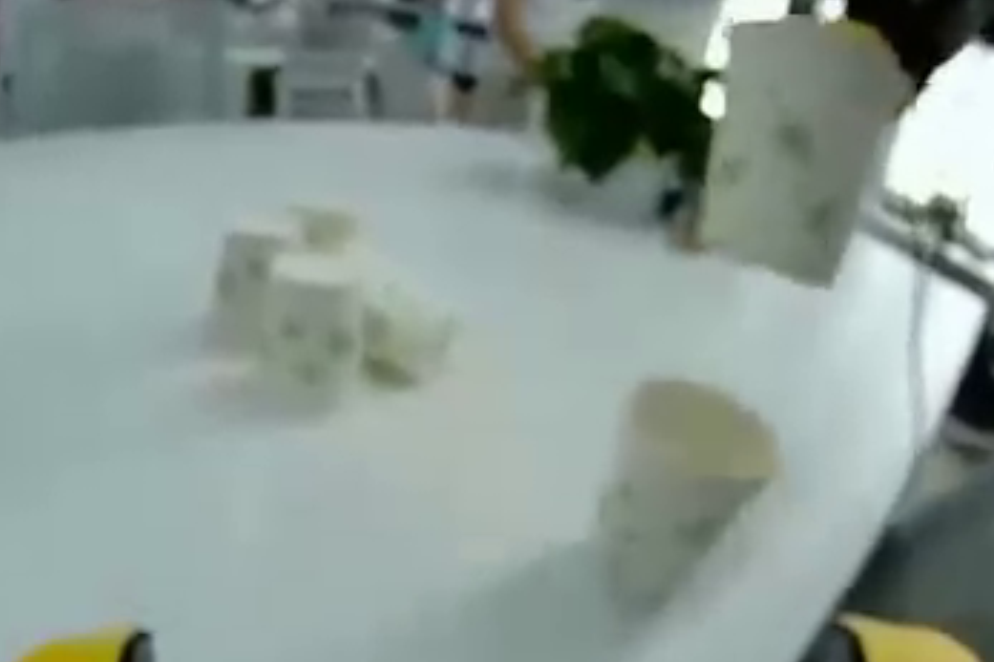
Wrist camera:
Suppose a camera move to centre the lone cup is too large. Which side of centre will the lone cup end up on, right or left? Left
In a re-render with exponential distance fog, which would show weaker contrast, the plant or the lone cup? The plant
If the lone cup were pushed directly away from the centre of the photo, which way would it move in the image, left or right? Right
